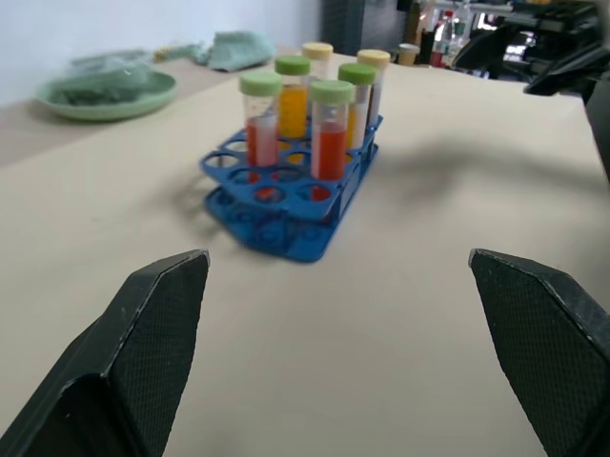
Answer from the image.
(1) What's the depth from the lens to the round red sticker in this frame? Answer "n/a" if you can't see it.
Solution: n/a
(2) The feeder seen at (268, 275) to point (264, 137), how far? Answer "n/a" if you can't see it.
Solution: n/a
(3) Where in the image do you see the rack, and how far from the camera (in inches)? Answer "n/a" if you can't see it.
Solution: (287, 233), 11.3in
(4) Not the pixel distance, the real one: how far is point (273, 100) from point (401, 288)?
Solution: 7.0in
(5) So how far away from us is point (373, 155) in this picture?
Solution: 17.6in
